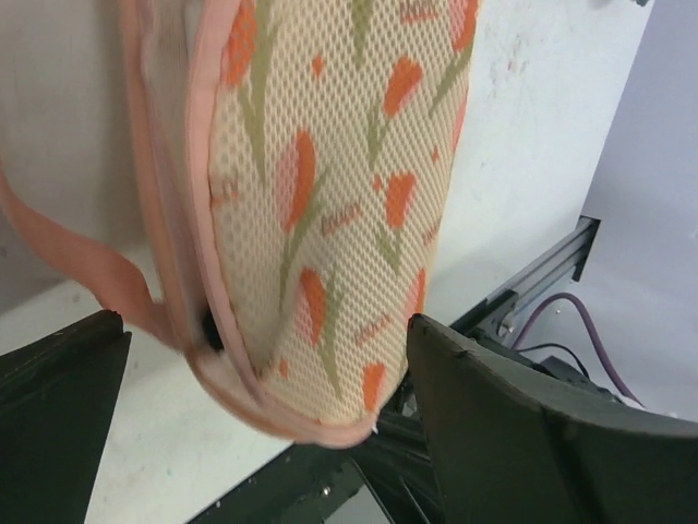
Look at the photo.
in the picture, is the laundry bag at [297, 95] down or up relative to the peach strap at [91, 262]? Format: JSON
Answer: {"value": "up"}
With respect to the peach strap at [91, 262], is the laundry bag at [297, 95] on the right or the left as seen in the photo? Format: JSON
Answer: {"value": "right"}
